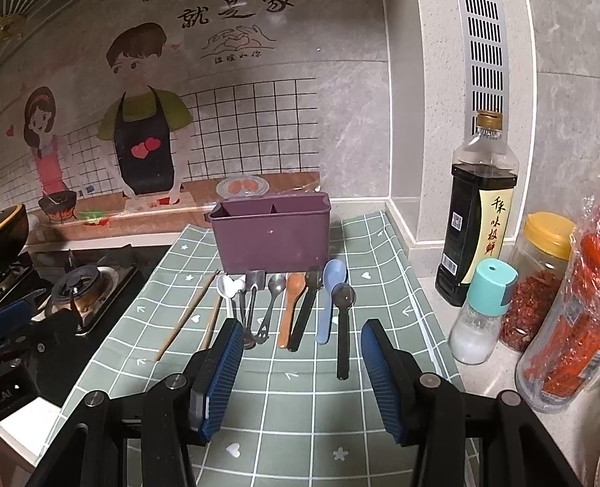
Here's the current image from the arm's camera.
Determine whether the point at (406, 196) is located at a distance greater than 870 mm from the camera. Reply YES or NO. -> NO.
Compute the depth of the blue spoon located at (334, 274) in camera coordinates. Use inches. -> Around 17.3 in.
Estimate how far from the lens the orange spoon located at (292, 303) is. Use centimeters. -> Somewhere near 40.0 cm.
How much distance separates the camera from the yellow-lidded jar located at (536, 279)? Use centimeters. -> Roughly 23.7 cm.
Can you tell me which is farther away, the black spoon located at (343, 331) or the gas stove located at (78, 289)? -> Looks like the gas stove.
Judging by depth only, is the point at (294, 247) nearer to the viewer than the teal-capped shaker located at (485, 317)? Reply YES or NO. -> NO.
